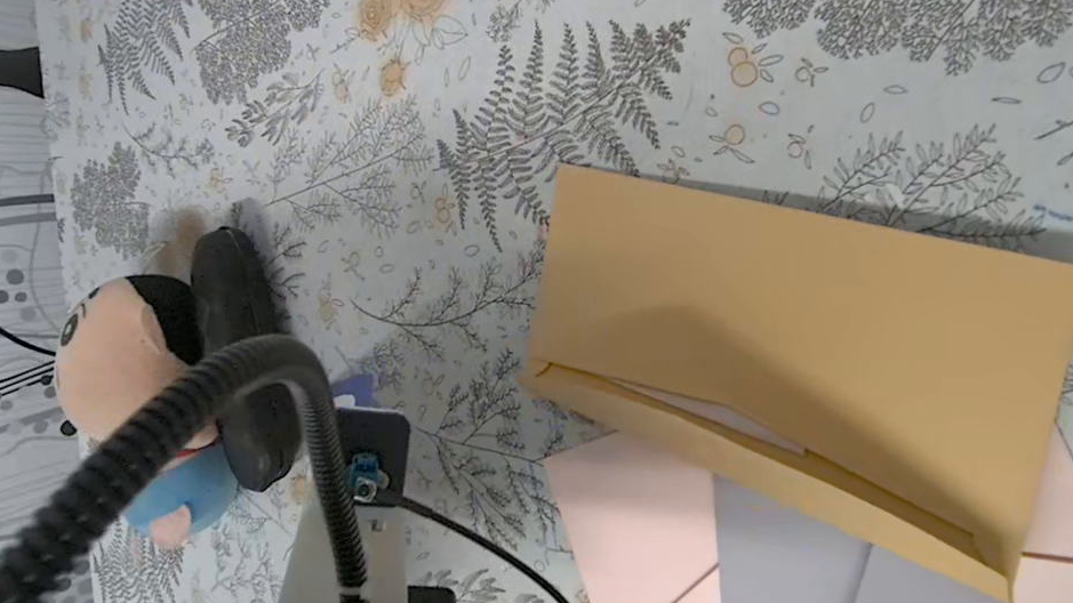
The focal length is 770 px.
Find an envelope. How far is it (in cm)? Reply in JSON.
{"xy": [888, 343], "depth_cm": 28.7}
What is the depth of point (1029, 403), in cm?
26.0
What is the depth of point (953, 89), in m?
0.282
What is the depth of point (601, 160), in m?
0.371
